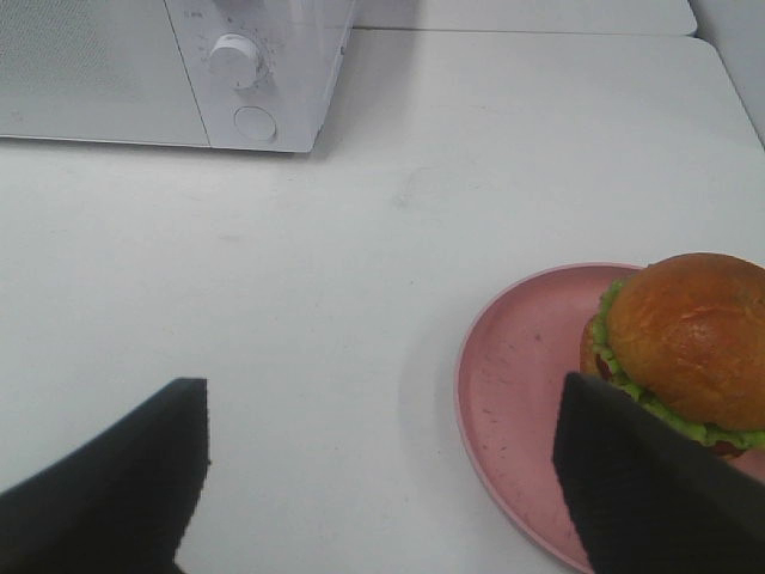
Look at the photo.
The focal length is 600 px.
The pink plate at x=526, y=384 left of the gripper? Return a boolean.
false
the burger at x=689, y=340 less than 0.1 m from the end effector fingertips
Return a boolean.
false
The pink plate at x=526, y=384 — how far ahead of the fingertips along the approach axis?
about 23.4 cm
